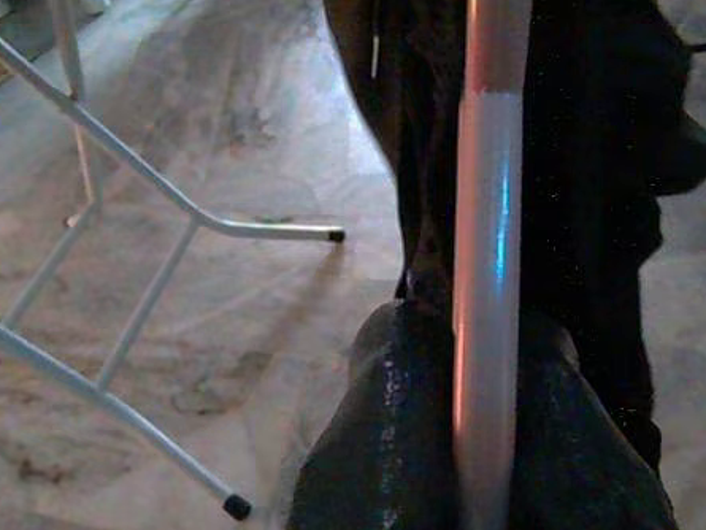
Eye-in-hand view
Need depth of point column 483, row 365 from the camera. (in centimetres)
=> roughly 6 centimetres
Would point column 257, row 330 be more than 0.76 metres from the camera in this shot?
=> yep
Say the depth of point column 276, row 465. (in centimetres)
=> roughly 86 centimetres
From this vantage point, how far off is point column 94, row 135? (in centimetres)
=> roughly 96 centimetres
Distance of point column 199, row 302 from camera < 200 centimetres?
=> yep
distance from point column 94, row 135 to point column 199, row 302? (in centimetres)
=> roughly 31 centimetres
